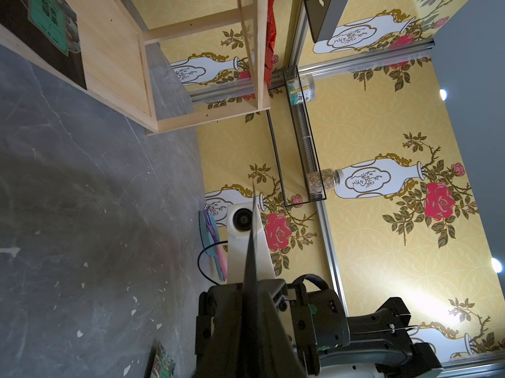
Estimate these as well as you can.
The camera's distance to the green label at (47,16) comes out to 7.1 inches.
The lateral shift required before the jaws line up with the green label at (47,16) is 6.7 inches to the left.
